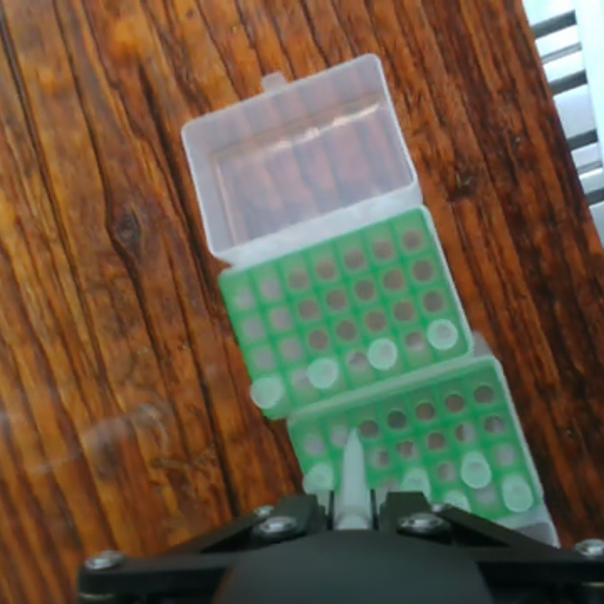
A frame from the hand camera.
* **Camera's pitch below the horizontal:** 77°
